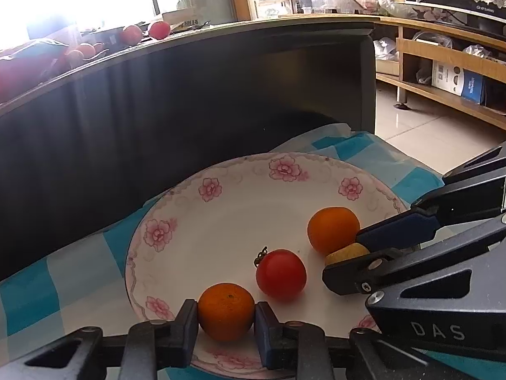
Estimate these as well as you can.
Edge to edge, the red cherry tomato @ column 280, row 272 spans 2.9 centimeters.
